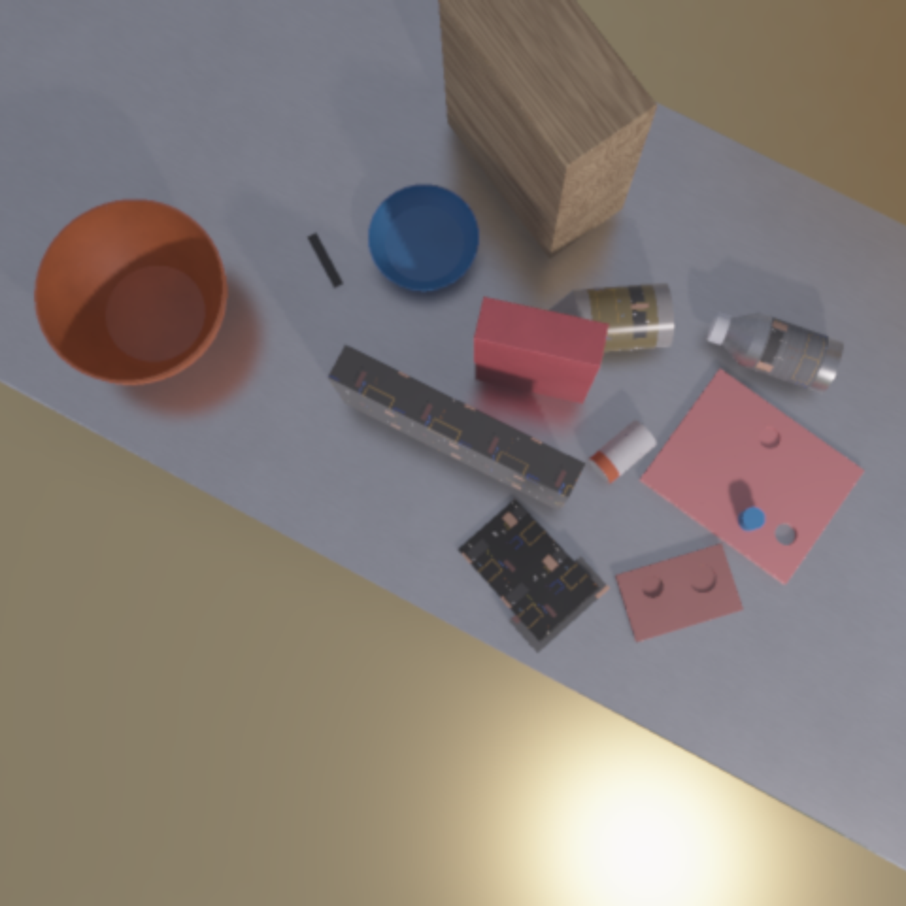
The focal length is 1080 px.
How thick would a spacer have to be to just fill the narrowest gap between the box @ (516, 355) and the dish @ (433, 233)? 0.064 meters.
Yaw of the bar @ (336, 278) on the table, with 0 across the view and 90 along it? 62°.
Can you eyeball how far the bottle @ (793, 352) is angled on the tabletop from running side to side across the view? 20°.
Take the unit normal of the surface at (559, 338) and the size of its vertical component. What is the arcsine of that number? 90°.
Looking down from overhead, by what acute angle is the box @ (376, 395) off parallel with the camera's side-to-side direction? 27°.
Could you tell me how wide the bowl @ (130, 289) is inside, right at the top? 0.175 meters.
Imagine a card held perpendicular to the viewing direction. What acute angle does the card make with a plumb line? 81°.
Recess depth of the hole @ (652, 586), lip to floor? 0.006 meters.
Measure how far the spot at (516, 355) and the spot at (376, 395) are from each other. 0.131 meters.
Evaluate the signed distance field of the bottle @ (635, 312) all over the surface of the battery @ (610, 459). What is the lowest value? 0.070 meters.
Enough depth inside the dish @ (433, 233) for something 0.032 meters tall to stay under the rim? Nope.
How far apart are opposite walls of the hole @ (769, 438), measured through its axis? 0.022 meters.
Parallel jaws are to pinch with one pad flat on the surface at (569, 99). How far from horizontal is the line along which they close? 90°.
